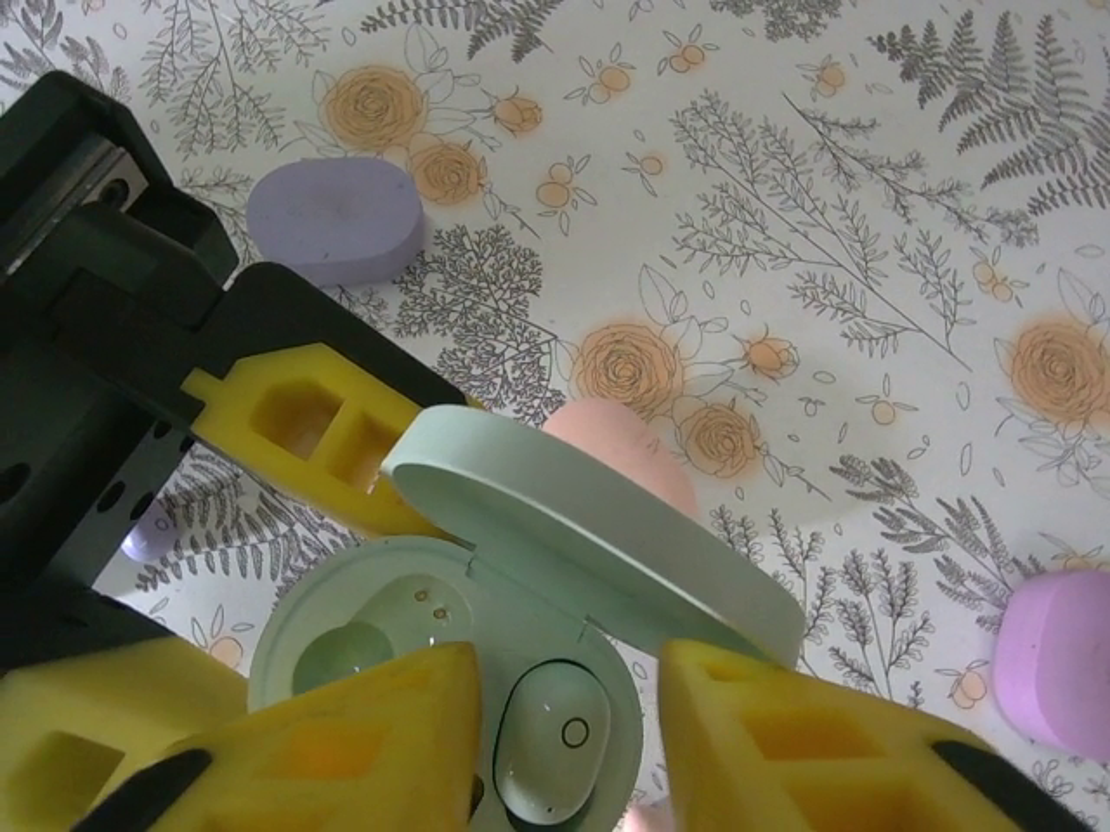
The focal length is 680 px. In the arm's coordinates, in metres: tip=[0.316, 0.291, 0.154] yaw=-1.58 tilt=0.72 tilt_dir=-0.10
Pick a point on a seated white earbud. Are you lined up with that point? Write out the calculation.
Seated white earbud: pixel (557, 747)
Going straight down, the gripper lands at: (566, 670)
Error right in the image ≈ -0.002 m
Error up in the image ≈ -0.011 m
Image right, in the arm's axes = (cos(yaw), sin(yaw)) = (cos(-1.58), sin(-1.58)) = (-0.009, -1.000)
Image up, in the arm's axes = (-sin(yaw), cos(yaw)) = (1.000, -0.009)
Move = error right × image right + error up × image up = -0.002 × (-0.009, -1.000) + (-0.011) × (1.000, -0.009) = (-0.011, 0.002) m
New position = tip + move = (0.316, 0.291) + (-0.011, 0.002) = (0.305, 0.293) m
Length of the move = √((-0.011)² + 0.002²) = 0.011 m
Lined up (within 0.02 m)? 0.011 < 0.02, so yes
